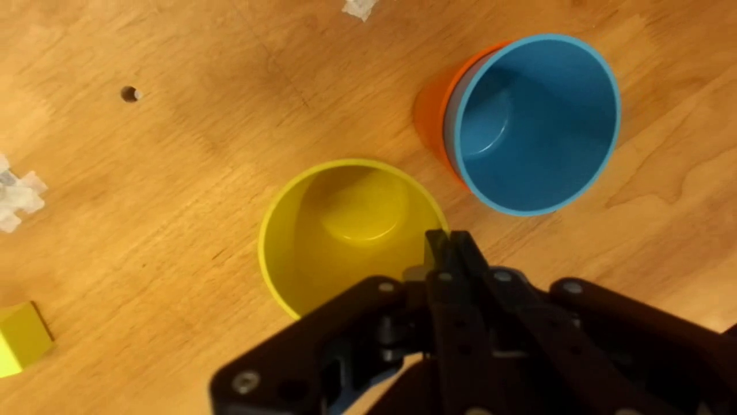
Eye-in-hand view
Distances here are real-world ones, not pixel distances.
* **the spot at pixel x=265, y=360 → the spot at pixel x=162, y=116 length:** 21.1 centimeters.
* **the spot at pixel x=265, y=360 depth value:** 9.1 centimeters.
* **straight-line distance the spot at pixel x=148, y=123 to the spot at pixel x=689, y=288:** 44.0 centimeters.
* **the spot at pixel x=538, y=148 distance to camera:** 23.6 centimeters.
